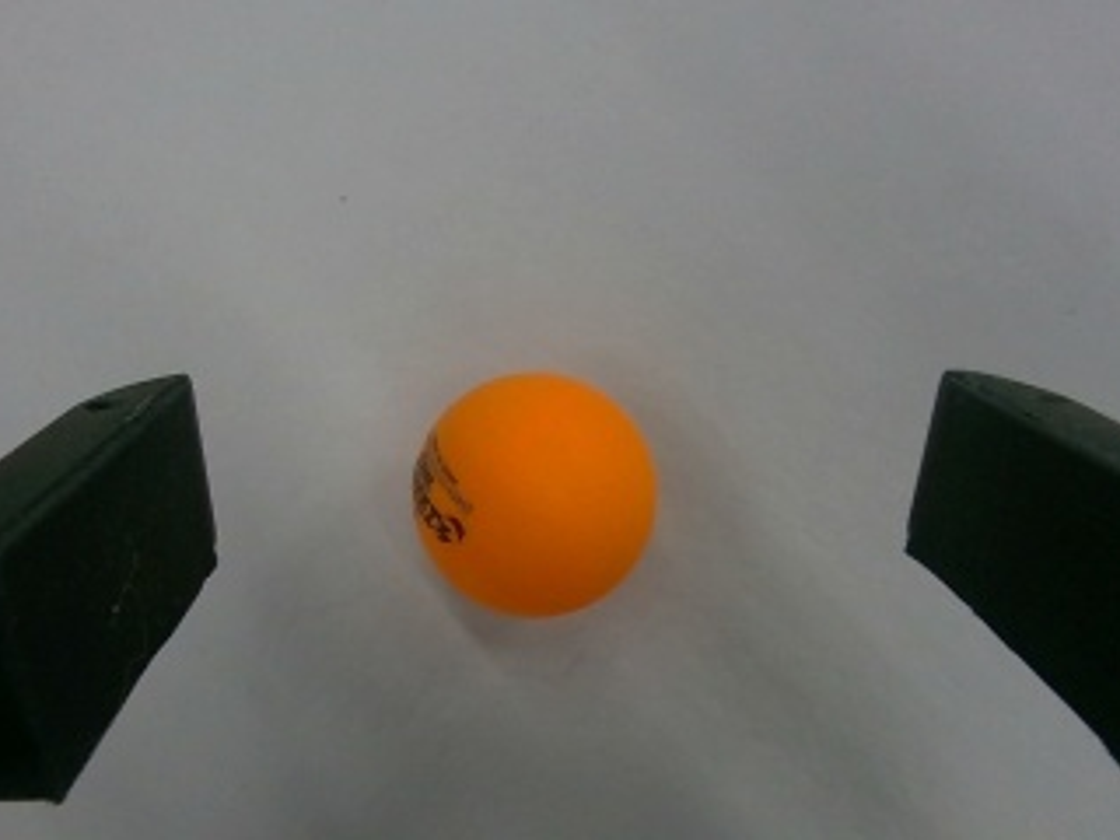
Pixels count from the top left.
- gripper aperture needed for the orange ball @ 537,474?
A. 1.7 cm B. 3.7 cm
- B
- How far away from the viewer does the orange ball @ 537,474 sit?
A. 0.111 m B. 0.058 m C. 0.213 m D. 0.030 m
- A
